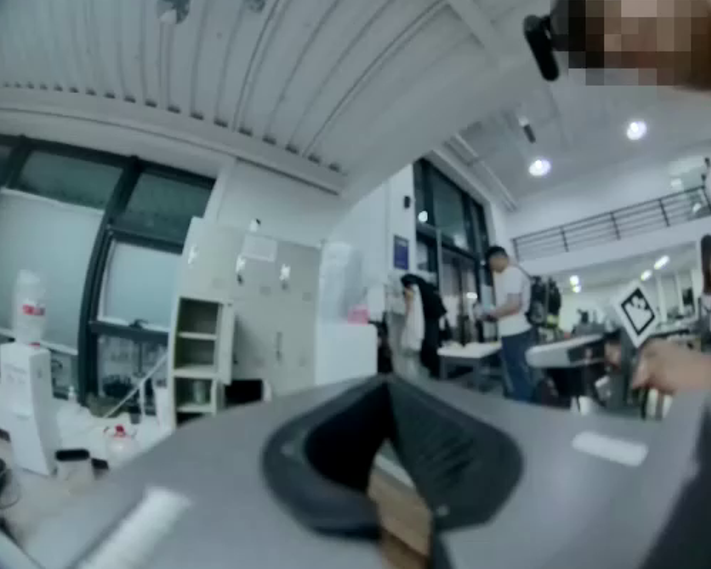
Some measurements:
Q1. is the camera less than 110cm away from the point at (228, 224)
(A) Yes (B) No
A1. B

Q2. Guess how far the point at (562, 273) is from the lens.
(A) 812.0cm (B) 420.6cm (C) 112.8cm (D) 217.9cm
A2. B

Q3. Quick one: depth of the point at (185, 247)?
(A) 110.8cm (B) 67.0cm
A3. A

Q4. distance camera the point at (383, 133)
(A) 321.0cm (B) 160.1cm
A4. B

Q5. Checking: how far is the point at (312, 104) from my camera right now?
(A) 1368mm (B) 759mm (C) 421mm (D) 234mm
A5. A

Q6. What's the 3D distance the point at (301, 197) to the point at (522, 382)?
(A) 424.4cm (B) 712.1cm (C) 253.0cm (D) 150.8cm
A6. C

